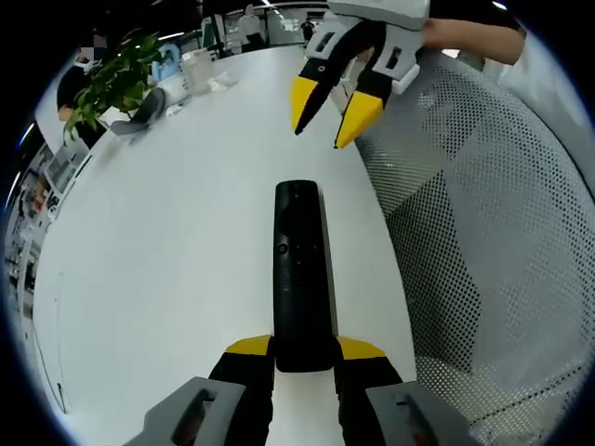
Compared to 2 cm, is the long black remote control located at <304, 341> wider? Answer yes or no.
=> yes
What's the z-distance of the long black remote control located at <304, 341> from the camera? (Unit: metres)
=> Its depth is about 0.108 m.
